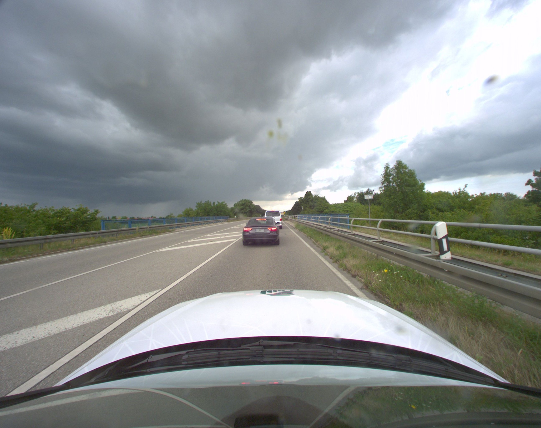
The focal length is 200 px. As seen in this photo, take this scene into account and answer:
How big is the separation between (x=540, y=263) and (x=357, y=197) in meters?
64.5

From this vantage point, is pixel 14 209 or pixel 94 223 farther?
pixel 94 223

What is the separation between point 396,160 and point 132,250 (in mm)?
16197

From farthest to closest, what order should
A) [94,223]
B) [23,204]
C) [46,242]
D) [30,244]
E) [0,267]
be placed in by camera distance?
[94,223] > [23,204] > [46,242] > [30,244] > [0,267]

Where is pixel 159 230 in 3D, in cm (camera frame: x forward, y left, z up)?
(1916, 1089, -164)

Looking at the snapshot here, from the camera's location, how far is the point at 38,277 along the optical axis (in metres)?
5.27

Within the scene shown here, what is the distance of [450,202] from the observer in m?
11.6

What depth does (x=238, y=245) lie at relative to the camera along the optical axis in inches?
397

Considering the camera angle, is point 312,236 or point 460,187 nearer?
point 312,236

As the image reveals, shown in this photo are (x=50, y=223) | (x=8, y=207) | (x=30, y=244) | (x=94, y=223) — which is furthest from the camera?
(x=94, y=223)

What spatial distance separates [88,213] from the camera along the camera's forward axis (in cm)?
1470

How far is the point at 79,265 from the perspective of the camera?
6360mm

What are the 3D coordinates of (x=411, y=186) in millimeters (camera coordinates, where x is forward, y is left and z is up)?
(13683, -9280, 1782)

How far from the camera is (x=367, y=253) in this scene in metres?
5.93

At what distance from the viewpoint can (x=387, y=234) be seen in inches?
460

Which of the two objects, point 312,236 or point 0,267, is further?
point 312,236

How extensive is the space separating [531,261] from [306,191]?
51.4m

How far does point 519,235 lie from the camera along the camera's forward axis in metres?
7.20

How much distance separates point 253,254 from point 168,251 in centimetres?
392

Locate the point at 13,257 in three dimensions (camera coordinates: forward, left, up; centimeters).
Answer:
(725, 935, -159)

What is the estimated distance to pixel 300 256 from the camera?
23.5 feet

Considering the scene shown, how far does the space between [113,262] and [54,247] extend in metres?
5.19

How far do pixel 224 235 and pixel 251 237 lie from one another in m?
6.54
